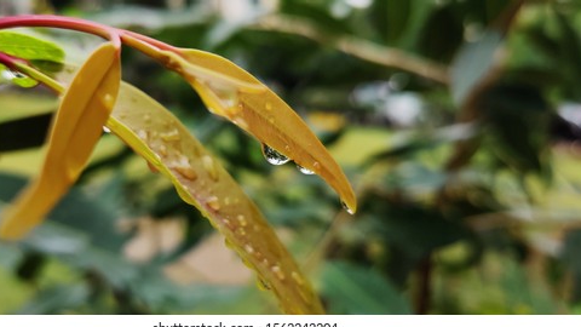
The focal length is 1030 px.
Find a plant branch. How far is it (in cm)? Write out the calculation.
Location: (360, 49)
Endpoints: (258, 22), (447, 75)
Size in pixels = √((447 − 258)² + (75 − 22)²) = 196 px
True size ≈ 9.9 cm
Depth = focal length × true size / size in pixels = 1030 × 9.9 / 196 = 52.0 cm
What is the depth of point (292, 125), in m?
0.218
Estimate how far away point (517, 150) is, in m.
0.527
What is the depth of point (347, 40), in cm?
51.3
